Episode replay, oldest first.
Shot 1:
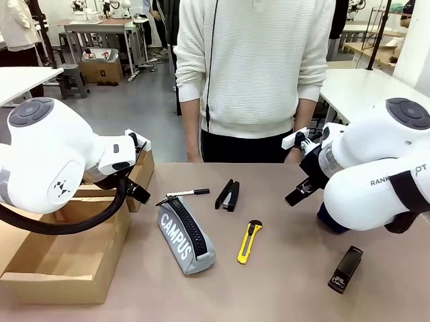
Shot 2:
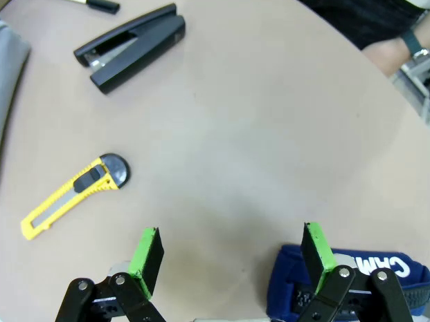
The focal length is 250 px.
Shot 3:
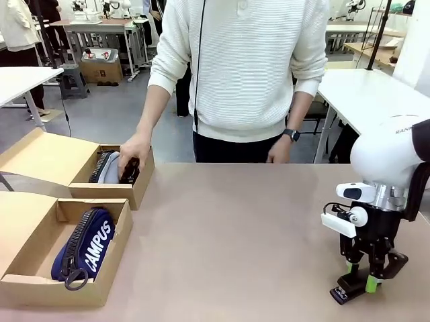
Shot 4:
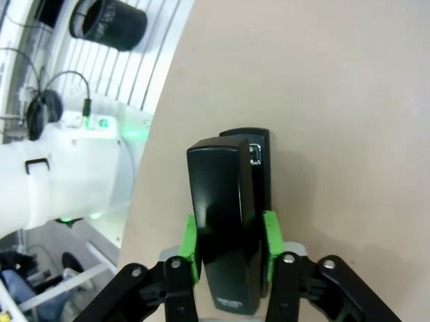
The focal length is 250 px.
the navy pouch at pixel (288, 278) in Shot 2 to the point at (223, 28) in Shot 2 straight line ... 274 mm
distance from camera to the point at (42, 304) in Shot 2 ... 209 mm
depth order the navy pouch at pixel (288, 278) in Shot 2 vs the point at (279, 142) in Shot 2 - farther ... The point at (279, 142) in Shot 2
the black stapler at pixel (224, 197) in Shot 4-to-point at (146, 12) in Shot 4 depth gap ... 241 mm
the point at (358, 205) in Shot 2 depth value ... 265 mm
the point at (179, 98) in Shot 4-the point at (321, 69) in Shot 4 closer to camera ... The point at (321, 69) in Shot 4
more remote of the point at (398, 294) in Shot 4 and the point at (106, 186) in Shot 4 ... The point at (106, 186) in Shot 4
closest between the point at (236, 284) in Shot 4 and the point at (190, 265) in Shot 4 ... The point at (190, 265) in Shot 4
